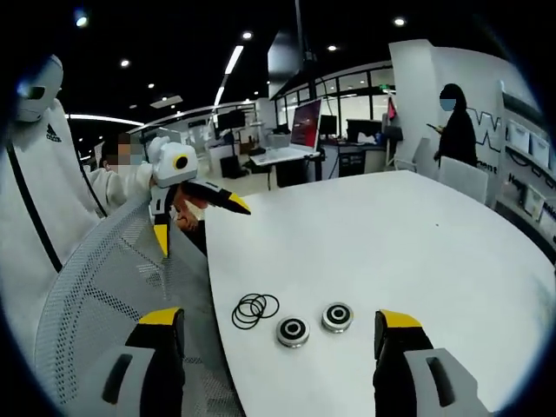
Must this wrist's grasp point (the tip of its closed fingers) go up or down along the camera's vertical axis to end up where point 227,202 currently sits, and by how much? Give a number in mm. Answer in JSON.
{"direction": "up", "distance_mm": 92}

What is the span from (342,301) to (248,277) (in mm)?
160

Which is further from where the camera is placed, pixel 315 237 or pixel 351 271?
pixel 315 237

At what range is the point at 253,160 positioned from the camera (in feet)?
2.43

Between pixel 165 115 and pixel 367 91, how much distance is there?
492.2 cm

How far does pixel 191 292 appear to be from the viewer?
260 millimetres

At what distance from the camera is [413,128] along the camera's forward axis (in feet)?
5.14

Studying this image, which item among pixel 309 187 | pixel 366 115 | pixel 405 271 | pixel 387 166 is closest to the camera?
pixel 405 271

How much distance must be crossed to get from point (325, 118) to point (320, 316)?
276.5cm

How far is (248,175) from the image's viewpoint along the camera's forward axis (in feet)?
10.88

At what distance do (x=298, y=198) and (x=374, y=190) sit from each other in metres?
0.31

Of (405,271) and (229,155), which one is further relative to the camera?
(229,155)

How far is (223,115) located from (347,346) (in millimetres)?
3567

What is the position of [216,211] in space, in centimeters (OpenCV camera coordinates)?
(-19.8, -3.2, 54.9)

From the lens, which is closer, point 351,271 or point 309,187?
point 351,271

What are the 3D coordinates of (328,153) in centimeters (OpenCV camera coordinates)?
(57.1, -80.7, 200.4)

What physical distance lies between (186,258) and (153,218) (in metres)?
0.11

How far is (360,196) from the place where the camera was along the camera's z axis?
58.1 centimetres

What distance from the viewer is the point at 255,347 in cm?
19.2

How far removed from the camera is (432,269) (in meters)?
0.26

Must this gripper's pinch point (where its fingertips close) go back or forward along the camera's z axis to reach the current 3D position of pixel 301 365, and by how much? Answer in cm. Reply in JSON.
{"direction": "forward", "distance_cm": 4.1}

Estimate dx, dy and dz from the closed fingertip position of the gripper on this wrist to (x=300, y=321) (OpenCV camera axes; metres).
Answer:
(0.021, 0.063, 0.082)

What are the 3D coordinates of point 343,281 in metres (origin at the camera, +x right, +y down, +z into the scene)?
(0.105, 0.098, 0.281)

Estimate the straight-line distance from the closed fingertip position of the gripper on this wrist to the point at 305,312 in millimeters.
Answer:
133

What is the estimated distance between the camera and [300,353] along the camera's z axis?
0.18 m

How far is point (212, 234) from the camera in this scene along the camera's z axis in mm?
436

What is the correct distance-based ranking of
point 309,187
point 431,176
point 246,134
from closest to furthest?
1. point 309,187
2. point 431,176
3. point 246,134
